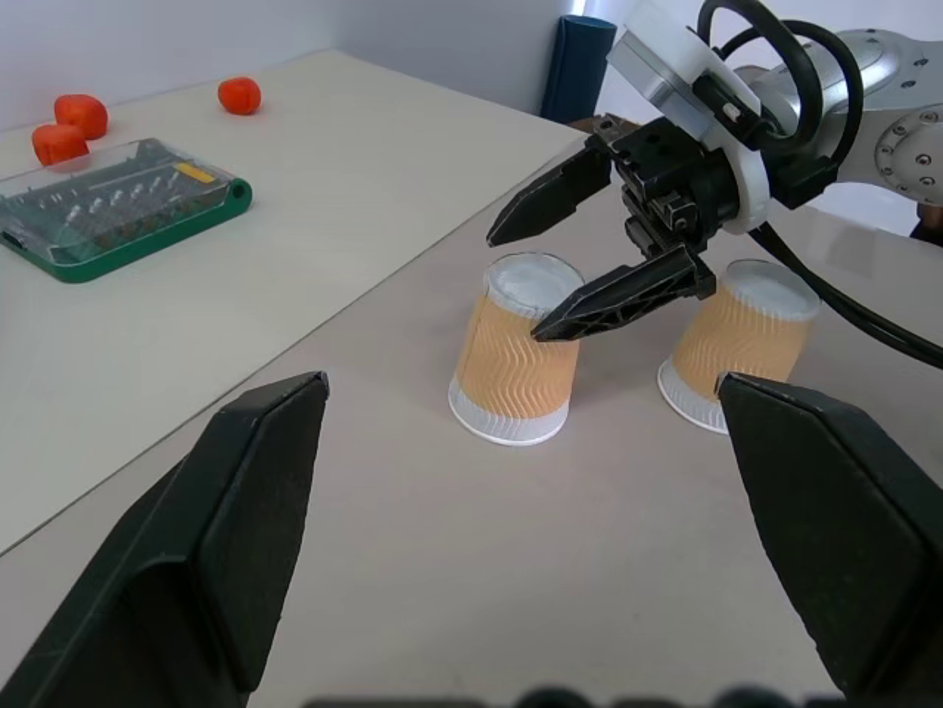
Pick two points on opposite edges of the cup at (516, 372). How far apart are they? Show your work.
Actual span ≈ 10.4 cm
Edge pixels: (495, 441), (553, 256)
Span in the image = √((553 − 495)² + (441 − 256)²) = 194 px
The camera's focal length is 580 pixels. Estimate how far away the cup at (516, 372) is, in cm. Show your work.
Distance from the camera = focal length × actual span / span in the image = 580 × 10.4 / 194 = 31.1 cm
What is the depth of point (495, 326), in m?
0.282
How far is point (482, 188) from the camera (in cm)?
56.7
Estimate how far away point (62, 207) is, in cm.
40.9
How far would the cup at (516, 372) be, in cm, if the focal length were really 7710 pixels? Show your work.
Distance from the camera = focal length × actual span / span in the image = 7710 × 10.4 / 194 = 413.3 cm
